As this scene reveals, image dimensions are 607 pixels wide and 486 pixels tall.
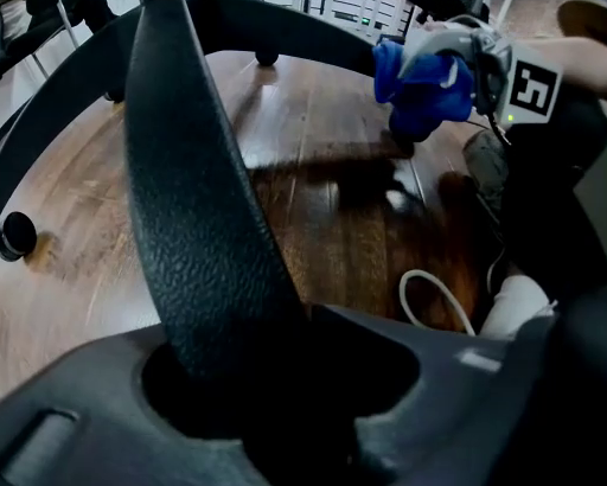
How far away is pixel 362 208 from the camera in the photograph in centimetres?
18.8

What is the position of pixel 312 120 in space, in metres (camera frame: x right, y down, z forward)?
(0.017, -0.176, 0.223)

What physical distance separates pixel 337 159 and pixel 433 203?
14.2cm

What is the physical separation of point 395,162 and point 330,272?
0.185 metres

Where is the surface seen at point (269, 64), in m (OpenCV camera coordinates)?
(-0.065, -0.406, 0.287)

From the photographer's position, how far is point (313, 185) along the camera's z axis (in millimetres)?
185

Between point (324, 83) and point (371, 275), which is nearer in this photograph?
point (371, 275)

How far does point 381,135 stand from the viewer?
24.4 centimetres

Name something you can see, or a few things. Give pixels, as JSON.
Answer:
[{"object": "cloth", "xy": [423, 78]}]

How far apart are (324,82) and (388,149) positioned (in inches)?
8.22

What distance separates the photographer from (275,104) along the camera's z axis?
8.85 inches

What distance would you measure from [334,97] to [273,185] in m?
0.234

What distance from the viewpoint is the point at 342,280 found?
0.518ft

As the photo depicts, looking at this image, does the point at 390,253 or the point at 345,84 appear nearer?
the point at 390,253

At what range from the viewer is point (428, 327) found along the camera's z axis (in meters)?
0.154

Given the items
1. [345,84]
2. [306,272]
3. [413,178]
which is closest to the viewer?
[306,272]

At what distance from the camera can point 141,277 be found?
0.407 feet

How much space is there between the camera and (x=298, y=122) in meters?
0.216
